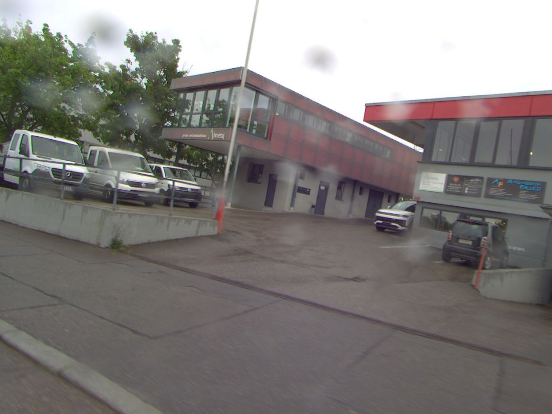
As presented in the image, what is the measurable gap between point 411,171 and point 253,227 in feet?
70.3

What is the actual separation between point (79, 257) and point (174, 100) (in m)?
24.7

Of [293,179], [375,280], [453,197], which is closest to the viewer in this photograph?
[375,280]

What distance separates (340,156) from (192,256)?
63.3ft

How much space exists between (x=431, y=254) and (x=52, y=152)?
15964mm

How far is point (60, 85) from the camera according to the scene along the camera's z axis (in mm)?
19983

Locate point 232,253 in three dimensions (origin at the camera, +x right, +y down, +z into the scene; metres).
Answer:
(-0.97, 1.02, 9.43)

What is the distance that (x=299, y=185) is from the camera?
82.0 ft

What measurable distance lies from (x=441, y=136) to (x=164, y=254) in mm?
15039

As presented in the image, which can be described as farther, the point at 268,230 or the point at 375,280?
the point at 268,230

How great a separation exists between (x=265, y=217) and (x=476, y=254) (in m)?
10.1

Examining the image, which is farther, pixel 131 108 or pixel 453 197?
pixel 131 108

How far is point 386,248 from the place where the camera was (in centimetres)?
1467

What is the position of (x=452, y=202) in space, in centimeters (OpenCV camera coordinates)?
(760, -20, 1676)

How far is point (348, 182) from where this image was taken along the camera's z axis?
27972mm

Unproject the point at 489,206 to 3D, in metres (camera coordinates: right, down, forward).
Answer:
(8.58, -0.03, 15.51)

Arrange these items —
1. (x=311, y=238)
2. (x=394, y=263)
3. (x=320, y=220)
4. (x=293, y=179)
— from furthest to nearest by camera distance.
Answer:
1. (x=293, y=179)
2. (x=320, y=220)
3. (x=311, y=238)
4. (x=394, y=263)

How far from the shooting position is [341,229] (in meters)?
19.5

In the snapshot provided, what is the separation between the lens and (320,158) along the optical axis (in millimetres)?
25219

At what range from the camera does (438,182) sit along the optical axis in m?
17.4

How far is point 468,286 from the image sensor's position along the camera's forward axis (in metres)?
9.92

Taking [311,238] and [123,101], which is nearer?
[311,238]

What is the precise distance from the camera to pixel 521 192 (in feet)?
47.9
